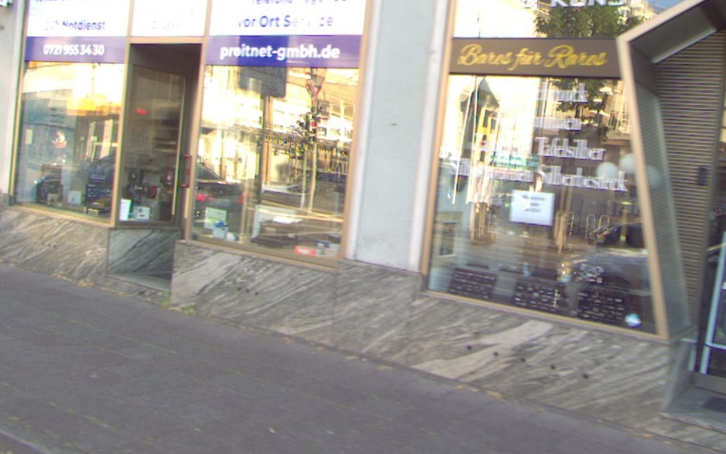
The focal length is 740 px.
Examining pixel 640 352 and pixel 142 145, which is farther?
pixel 142 145

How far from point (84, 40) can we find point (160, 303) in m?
2.80

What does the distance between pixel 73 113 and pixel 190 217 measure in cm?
213

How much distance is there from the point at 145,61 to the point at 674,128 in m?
5.05

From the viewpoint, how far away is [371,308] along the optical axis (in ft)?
18.1

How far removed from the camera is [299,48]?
19.9 feet

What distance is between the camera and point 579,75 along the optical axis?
469 centimetres

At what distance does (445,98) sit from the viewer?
527 centimetres

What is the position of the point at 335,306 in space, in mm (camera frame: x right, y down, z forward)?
(-197, 595, 5765)

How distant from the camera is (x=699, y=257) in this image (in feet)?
16.1

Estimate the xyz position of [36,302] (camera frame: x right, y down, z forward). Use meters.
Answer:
(-2.75, 0.62, 6.60)

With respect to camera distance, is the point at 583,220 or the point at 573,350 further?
the point at 583,220

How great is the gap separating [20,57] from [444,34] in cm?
533

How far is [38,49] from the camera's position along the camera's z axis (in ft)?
27.0

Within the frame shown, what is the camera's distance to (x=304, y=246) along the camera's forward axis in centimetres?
722

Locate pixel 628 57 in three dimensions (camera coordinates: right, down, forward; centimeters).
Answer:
(168, -103, 449)

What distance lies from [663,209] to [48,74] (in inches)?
272

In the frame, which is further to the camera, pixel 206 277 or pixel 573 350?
pixel 206 277

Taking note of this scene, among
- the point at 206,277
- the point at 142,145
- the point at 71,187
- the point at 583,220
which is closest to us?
the point at 206,277

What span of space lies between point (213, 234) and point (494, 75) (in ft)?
10.1

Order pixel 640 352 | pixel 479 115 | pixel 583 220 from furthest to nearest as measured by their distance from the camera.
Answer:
1. pixel 583 220
2. pixel 479 115
3. pixel 640 352

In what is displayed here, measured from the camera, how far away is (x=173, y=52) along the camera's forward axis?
25.3 feet

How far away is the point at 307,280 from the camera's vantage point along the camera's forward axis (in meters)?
5.90
